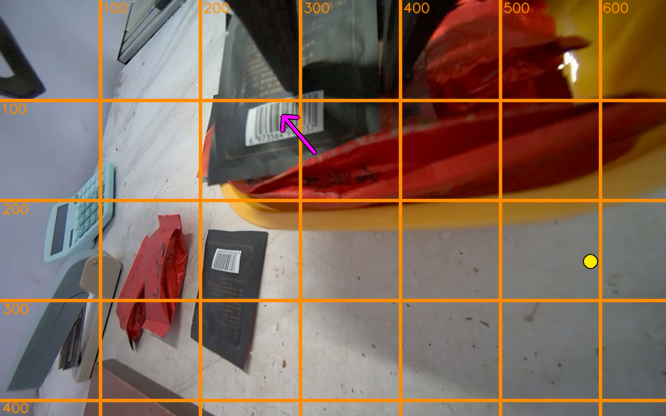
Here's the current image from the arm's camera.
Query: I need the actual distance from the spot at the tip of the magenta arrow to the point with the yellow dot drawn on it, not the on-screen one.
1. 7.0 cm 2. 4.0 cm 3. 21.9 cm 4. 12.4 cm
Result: 4.
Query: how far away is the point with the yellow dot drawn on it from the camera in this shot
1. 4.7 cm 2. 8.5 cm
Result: 2.
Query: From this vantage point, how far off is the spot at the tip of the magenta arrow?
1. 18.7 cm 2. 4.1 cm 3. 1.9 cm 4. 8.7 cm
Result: 4.
